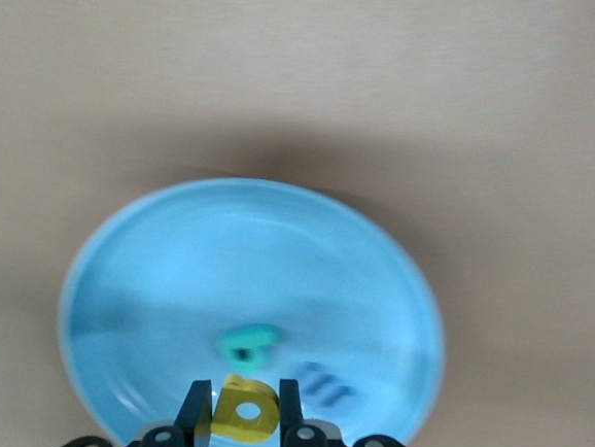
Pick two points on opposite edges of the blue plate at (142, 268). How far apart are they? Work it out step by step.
Actual size ≈ 19.2 cm
Edges: (61, 310), (438, 312)
Apparent size = √((438 − 61)² + (312 − 310)²) = 377 px
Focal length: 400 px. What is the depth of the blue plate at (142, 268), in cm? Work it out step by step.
Depth = focal length × actual size / apparent size = 400 × 19.2 / 377 = 20.4 cm
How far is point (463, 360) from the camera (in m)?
0.23
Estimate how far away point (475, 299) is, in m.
0.21
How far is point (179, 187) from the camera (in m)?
0.18
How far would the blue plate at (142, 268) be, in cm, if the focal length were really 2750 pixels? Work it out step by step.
Depth = focal length × actual size / apparent size = 2750 × 19.2 / 377 = 140.1 cm
